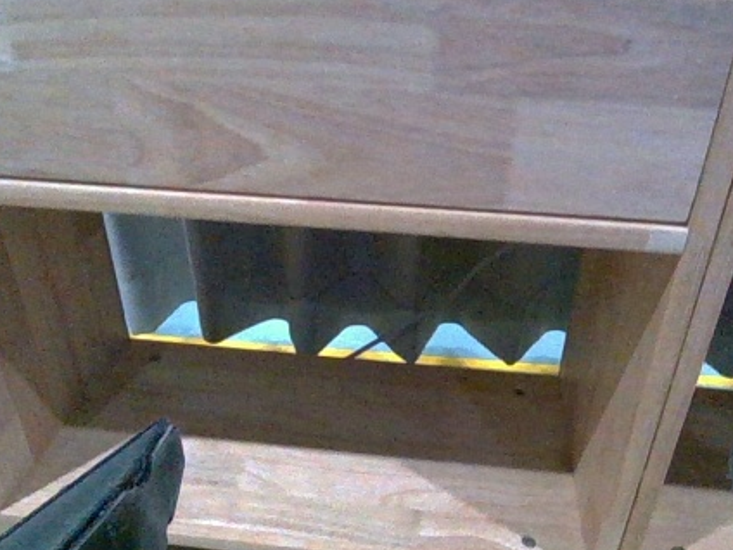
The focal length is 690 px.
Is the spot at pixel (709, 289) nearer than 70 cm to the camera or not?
yes
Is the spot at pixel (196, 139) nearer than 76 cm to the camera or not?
yes
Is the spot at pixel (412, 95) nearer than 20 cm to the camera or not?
no
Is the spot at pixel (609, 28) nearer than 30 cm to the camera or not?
no
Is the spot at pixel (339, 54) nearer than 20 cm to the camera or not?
no
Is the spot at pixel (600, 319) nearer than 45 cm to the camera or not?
no
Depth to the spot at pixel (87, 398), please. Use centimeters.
81.8
